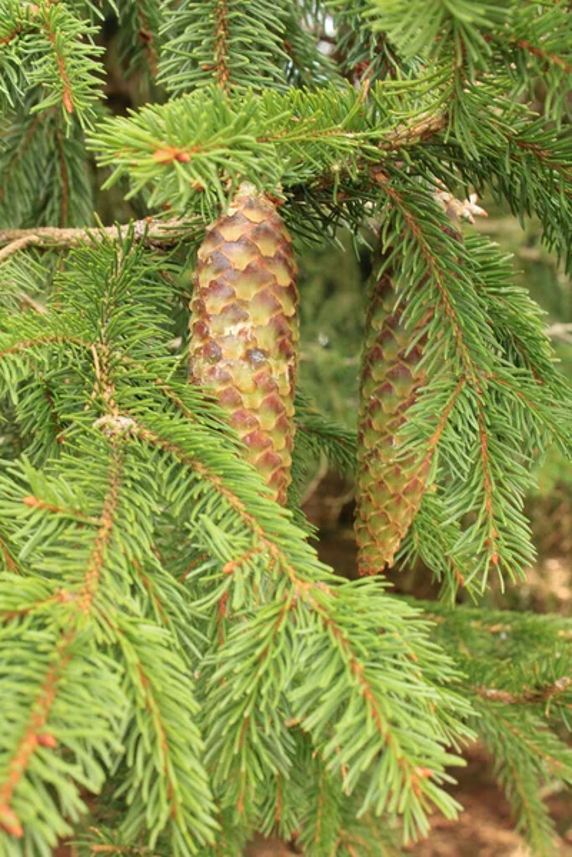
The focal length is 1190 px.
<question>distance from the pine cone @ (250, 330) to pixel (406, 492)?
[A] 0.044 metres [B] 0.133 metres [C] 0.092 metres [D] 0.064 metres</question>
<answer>[C] 0.092 metres</answer>
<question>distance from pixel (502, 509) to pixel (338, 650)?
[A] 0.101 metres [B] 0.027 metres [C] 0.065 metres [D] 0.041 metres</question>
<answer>[A] 0.101 metres</answer>
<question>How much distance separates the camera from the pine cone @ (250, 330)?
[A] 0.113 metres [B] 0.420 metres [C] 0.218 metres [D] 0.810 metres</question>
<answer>[B] 0.420 metres</answer>
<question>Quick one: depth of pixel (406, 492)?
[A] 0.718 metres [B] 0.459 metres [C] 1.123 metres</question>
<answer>[B] 0.459 metres</answer>
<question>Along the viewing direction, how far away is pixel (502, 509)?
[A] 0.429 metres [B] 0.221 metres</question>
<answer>[A] 0.429 metres</answer>
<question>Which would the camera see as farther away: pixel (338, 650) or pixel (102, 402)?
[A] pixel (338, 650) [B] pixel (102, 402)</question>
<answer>[B] pixel (102, 402)</answer>
